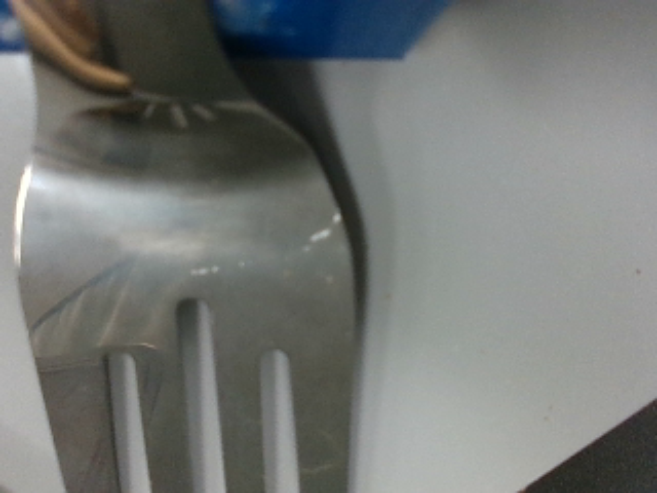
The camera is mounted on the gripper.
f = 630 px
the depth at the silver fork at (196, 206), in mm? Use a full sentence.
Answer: Seen from the camera, the silver fork at (196, 206) lies at a depth of 73 mm.
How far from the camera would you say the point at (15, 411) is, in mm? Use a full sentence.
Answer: The estimated depth of the point at (15, 411) from the camera is 91 mm.
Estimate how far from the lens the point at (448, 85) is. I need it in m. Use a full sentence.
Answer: Looking through the camera, the point at (448, 85) is about 0.077 m away.
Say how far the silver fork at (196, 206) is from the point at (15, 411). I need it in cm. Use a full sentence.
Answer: A straight line from the silver fork at (196, 206) to the point at (15, 411) would be 4.6 cm long.
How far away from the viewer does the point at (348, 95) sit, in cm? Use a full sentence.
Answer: The range from the camera to the point at (348, 95) is 7.6 cm.
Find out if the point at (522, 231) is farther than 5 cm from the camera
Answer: yep
